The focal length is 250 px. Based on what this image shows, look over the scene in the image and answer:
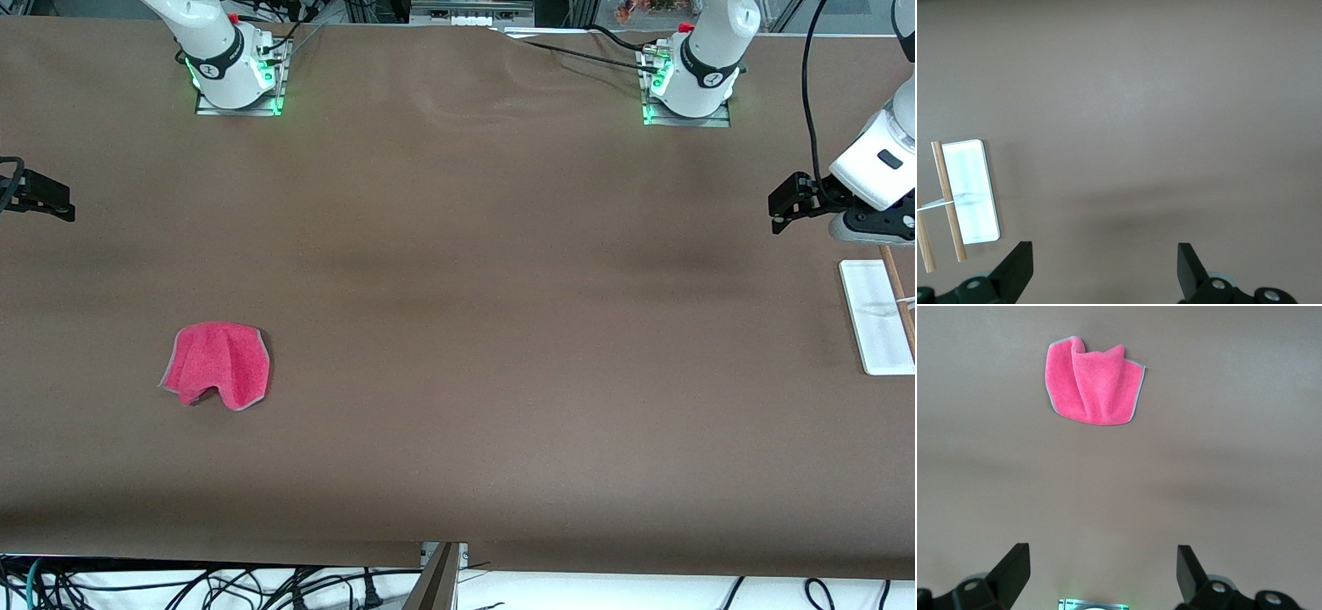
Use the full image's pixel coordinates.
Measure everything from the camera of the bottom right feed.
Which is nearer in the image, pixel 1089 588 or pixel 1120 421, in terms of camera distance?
pixel 1120 421

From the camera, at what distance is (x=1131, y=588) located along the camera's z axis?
2.218ft

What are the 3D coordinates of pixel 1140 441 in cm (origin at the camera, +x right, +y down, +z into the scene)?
(4.7, -3.7, 56.4)

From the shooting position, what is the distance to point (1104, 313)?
49.5cm

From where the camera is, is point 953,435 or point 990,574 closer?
point 990,574

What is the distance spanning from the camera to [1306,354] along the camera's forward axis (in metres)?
0.509

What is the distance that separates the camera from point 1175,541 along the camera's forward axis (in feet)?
2.078

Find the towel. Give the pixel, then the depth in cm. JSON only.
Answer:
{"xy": [1098, 389], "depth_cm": 50.1}

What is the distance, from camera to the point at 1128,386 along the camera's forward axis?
20.87 inches

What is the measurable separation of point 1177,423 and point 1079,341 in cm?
26.5

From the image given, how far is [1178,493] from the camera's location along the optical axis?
59.7cm

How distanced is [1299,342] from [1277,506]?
367 millimetres

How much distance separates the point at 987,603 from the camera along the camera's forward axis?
0.092 m

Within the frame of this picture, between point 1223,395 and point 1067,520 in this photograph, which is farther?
point 1067,520

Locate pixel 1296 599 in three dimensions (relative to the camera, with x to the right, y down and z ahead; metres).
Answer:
(0.487, 0.389, 0.677)

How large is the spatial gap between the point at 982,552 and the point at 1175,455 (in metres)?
0.549

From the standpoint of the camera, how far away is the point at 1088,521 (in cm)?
62.0

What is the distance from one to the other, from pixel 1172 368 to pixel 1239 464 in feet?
0.873
